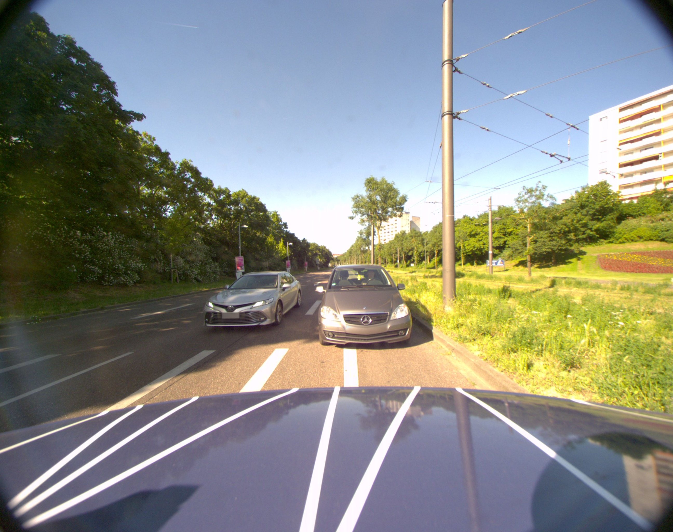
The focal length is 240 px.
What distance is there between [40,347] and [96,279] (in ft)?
34.8

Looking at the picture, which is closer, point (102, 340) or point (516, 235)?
point (102, 340)

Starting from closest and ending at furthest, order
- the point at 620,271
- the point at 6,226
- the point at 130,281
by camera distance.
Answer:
the point at 6,226, the point at 130,281, the point at 620,271

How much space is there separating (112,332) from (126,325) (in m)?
0.87

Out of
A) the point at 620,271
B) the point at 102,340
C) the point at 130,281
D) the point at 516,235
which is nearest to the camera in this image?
the point at 102,340

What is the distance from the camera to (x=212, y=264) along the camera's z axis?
25019 millimetres

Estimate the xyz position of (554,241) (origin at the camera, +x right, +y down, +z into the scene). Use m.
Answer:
(30.42, -3.86, 33.13)

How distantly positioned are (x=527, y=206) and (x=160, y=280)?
29.6 m

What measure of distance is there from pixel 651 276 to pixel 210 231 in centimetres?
4738

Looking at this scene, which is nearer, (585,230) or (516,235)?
(585,230)

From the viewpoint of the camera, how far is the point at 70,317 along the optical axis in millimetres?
8846

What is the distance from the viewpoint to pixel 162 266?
1988 centimetres

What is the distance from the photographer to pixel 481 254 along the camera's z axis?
49205 mm

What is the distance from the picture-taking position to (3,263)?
1073cm

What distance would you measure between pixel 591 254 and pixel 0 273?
5720cm

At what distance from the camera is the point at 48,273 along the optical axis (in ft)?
38.8

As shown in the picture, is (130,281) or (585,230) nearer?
(130,281)

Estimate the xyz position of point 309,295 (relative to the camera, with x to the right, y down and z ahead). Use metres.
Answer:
(-1.68, 1.58, 13.93)

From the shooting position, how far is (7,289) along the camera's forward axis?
1035 cm

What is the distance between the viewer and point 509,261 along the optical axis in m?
43.8

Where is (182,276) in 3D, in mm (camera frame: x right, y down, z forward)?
(-13098, 646, 19932)

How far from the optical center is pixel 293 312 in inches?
346

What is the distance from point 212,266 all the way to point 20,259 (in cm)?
1381
